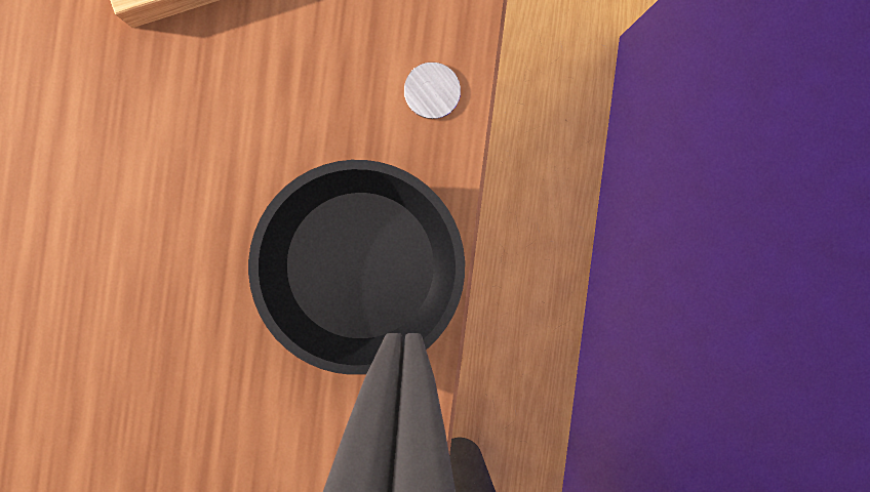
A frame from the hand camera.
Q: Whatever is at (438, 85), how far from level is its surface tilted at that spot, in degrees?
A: approx. 0 deg
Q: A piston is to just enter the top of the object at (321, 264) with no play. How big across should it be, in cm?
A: approx. 8 cm
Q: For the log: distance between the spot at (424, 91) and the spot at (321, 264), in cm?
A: approx. 9 cm
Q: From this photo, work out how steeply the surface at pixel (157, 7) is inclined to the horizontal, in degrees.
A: approx. 90 deg
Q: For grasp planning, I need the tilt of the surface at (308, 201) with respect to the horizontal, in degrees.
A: approx. 58 deg
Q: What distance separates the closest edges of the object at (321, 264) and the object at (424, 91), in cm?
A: approx. 3 cm
